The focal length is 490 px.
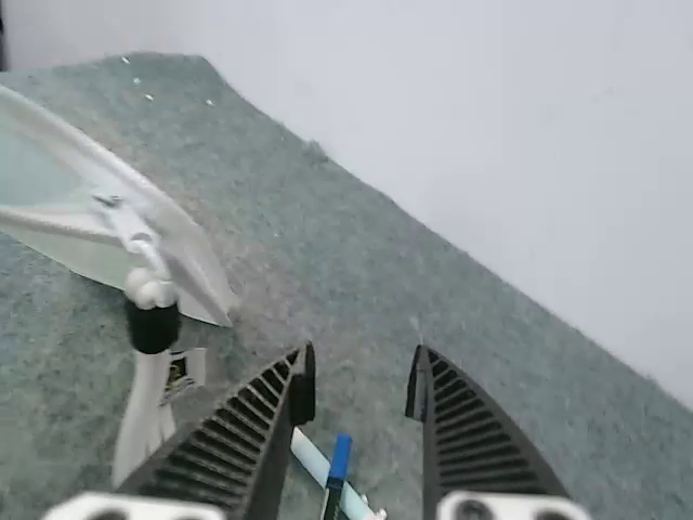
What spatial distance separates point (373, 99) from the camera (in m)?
0.471

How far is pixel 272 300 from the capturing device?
1.235 feet

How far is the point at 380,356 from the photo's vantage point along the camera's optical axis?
1.188 feet

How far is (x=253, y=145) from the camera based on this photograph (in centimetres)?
52.6

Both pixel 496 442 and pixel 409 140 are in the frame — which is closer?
pixel 496 442

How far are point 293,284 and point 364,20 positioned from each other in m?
0.244

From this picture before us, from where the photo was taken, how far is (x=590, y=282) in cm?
42.5

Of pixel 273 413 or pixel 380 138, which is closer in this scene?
pixel 273 413

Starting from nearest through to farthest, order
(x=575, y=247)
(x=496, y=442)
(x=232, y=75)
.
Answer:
1. (x=496, y=442)
2. (x=575, y=247)
3. (x=232, y=75)

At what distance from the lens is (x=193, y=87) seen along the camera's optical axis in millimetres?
574

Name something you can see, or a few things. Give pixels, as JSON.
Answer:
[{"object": "blue pen", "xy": [338, 459]}]

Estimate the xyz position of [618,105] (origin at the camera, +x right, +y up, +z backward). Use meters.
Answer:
(0.186, 0.110, -0.348)

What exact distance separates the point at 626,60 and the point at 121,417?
1.289ft

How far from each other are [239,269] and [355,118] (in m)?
0.204

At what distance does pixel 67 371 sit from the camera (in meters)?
0.295

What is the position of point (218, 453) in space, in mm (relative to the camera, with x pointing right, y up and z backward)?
(-25, -35, -89)

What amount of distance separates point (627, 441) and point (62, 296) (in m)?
0.419

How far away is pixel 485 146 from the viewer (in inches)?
16.79
